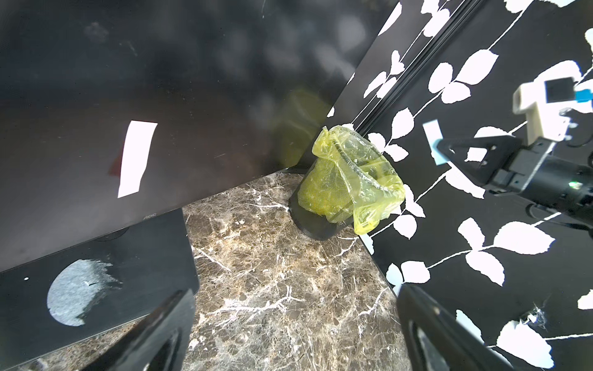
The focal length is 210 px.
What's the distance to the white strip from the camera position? 19.1 centimetres.
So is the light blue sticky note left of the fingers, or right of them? Right.
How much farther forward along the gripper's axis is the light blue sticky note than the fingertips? 25.2 centimetres.
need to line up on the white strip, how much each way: 14.3 centimetres left and 1.8 centimetres up.
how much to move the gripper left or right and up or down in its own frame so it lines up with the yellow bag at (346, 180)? 13.1 centimetres right and 13.4 centimetres down.
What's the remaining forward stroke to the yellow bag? 37.9 centimetres.
